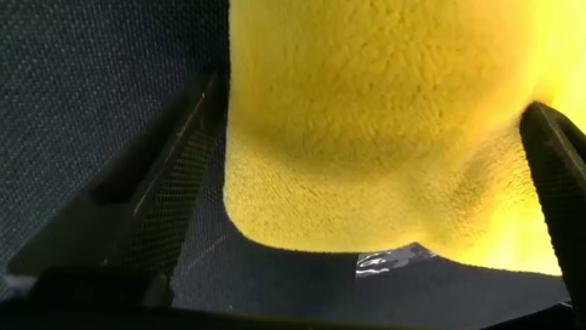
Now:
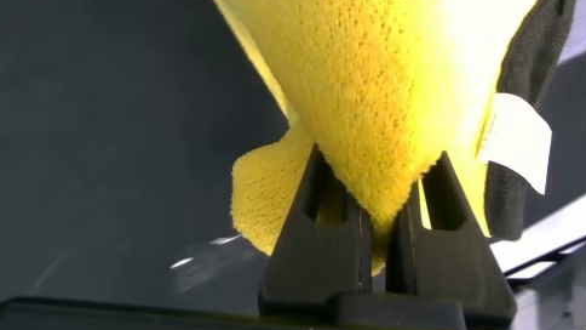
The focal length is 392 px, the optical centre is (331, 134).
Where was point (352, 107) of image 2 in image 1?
moved
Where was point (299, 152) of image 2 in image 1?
moved
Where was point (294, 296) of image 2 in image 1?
on the gripper
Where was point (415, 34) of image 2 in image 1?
moved
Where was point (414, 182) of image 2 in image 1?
moved
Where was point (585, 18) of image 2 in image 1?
out of view
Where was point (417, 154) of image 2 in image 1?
moved
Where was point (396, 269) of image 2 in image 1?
on the gripper
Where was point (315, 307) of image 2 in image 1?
on the gripper
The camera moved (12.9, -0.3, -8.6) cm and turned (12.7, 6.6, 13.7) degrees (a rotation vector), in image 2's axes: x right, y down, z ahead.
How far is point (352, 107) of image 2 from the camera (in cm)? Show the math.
Same point in image 1: it moved, so can't triangulate
Estimated depth ≈ 8.8 cm
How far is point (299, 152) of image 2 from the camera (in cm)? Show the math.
Same point in image 1: it moved, so can't triangulate
Estimated depth ≈ 11.8 cm
